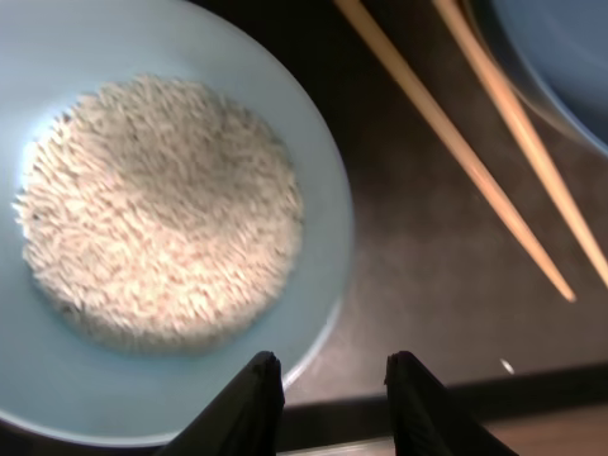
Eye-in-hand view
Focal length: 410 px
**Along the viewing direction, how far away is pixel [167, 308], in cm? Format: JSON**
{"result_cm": 13}

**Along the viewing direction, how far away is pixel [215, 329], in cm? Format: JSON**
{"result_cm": 14}

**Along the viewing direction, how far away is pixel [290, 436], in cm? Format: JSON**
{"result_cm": 18}

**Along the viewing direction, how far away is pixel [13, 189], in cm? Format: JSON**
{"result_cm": 13}

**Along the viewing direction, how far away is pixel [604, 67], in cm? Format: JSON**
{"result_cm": 15}

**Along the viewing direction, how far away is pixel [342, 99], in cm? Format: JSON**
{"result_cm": 15}

